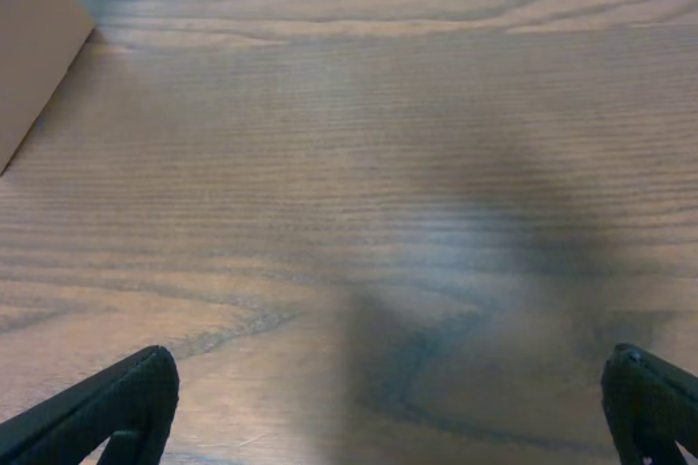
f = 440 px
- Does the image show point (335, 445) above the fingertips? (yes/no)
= No.
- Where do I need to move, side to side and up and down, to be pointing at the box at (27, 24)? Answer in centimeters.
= 21.7 to the left; 7.0 up
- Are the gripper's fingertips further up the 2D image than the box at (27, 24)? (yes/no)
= No.
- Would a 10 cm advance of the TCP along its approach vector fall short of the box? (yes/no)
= Yes.
